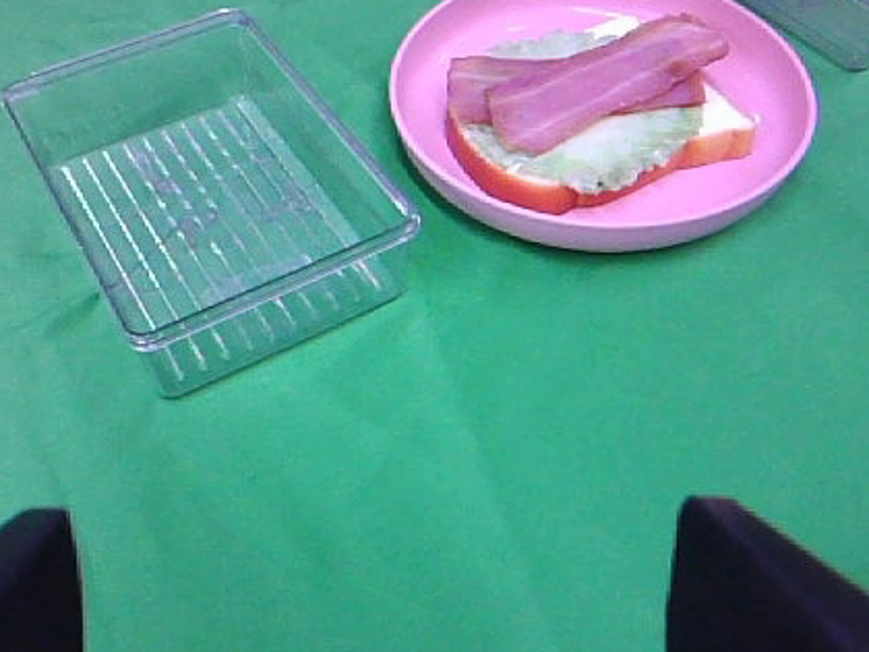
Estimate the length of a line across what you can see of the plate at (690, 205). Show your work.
Physical span ≈ 20.8 cm
Opposite edges: (392, 107), (816, 107)
Apparent span = 816 - 392 = 424 px
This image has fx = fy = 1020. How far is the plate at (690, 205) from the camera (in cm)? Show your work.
Distance from the camera = focal length * physical span / apparent span = 1020 * 20.8 / 424 = 50.0 cm
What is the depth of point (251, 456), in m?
0.42
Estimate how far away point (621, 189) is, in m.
0.49
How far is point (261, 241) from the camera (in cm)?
49.5
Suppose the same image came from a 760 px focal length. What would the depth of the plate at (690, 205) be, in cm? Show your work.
Distance from the camera = focal length * physical span / apparent span = 760 * 20.8 / 424 = 37.3 cm
